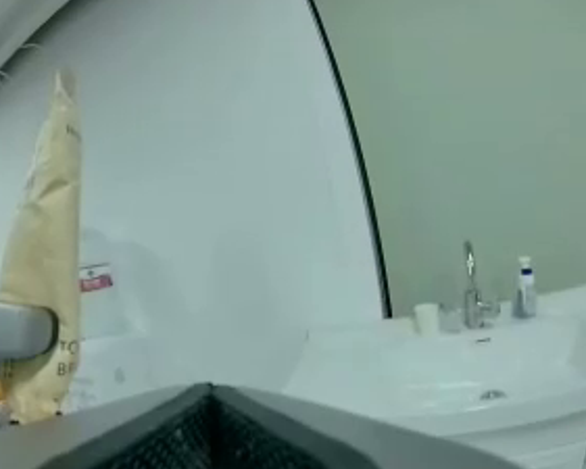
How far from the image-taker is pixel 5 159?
1.468 meters

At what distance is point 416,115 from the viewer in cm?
107.0

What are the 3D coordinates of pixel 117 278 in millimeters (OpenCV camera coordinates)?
(-723, 187, 1171)

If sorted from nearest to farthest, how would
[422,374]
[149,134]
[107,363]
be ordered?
[422,374], [107,363], [149,134]

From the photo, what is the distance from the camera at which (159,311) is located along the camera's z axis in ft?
3.873

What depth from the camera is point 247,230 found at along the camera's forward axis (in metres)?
1.078

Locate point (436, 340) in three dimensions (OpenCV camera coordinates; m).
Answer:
(0.401, 0.288, 0.832)

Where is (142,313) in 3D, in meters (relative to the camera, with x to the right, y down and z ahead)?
(-0.624, 0.340, 1.204)

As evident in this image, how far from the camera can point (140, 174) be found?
3.889ft

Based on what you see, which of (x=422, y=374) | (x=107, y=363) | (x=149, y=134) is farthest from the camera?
(x=149, y=134)

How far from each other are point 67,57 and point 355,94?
1517mm

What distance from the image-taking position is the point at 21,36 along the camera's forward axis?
1231 millimetres

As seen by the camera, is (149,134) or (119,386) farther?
(149,134)

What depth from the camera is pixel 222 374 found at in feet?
3.669

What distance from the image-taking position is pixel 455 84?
1032 millimetres

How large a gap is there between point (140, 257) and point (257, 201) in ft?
1.848

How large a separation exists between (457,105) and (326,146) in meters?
0.506

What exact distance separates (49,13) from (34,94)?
0.488 m

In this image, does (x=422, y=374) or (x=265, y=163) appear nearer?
(x=422, y=374)

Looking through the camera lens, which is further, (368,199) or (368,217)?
(368,199)

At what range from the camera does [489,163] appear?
101.5 cm

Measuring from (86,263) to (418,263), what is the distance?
121.5cm

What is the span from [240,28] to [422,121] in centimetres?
74.7
